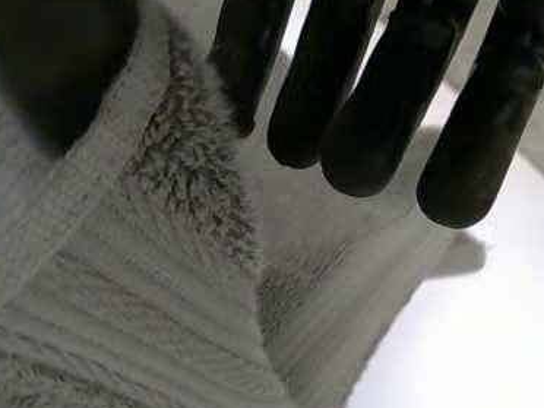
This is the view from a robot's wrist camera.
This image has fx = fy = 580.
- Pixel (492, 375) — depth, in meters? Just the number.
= 0.349
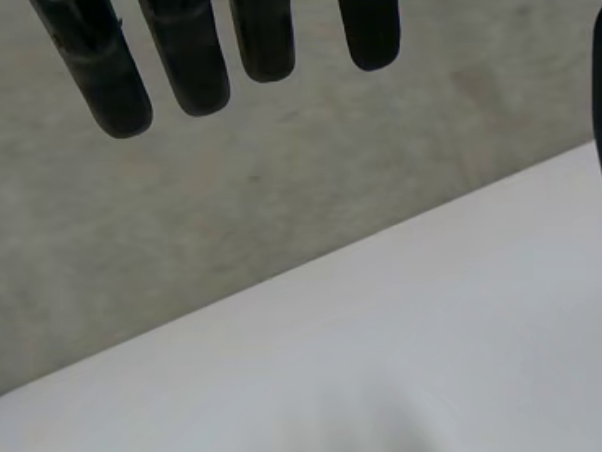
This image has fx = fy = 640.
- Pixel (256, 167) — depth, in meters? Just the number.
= 0.637
